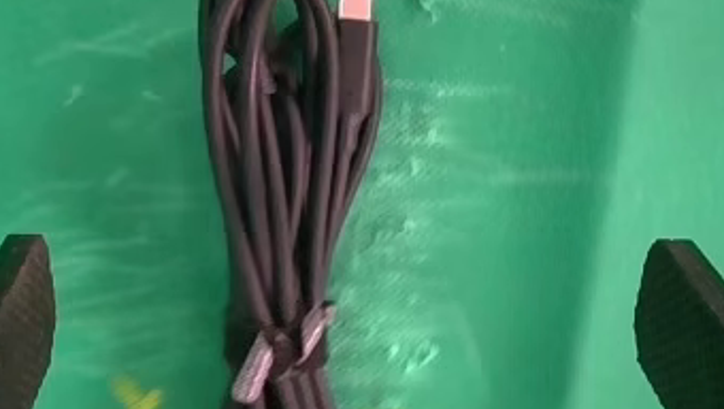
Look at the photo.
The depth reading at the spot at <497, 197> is 232 millimeters.
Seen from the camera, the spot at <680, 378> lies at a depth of 145 millimeters.
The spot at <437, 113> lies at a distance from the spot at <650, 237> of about 62 millimeters.
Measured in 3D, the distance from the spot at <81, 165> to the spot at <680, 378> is 147 millimeters.
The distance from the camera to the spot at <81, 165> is 224 millimeters.
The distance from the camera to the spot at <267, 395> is 224 millimeters.
